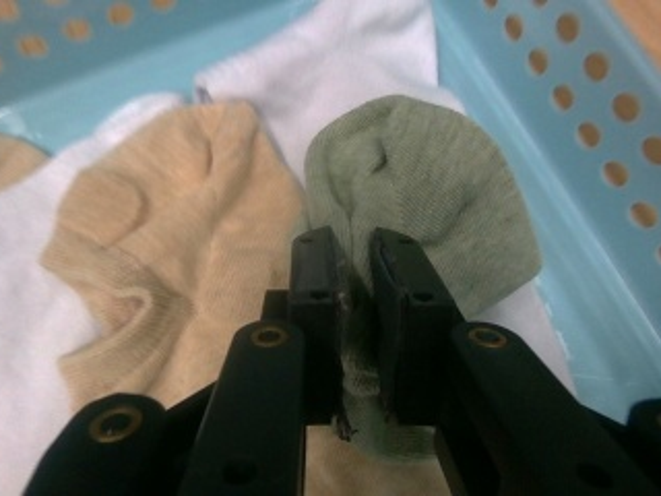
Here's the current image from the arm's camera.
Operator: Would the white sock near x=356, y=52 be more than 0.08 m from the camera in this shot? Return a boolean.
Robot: True
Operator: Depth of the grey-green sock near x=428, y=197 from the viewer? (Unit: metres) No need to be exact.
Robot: 0.10 m.
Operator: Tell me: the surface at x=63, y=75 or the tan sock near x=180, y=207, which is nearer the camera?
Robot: The tan sock near x=180, y=207.
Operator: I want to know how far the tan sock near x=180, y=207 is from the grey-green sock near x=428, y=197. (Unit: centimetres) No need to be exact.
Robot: 7 cm.
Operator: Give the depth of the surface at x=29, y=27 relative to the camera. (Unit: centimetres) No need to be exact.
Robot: 13 cm.
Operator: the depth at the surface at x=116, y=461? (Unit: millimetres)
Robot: 50 mm.
